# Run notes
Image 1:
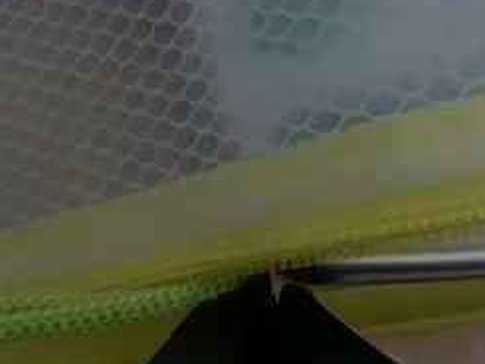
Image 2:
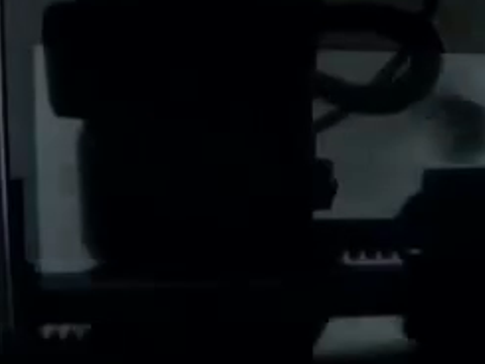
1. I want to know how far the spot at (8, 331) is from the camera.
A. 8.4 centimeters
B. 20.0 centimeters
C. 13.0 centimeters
A
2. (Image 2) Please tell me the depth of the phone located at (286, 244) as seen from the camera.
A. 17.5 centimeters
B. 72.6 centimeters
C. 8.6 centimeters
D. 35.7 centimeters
C
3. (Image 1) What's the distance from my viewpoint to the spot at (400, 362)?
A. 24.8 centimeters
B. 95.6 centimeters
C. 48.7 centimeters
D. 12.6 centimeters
D
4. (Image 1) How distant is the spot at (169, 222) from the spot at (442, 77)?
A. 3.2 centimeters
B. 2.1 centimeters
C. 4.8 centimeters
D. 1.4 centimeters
C
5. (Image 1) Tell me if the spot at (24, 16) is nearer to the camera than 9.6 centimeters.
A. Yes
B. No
B
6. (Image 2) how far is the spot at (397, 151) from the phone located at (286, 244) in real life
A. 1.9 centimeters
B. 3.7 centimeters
A
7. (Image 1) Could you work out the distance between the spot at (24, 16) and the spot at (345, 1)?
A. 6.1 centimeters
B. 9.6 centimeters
A
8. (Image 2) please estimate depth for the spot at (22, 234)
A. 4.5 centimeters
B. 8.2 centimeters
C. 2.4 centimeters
B
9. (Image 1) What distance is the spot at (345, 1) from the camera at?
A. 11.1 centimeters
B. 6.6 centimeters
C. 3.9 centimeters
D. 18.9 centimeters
A
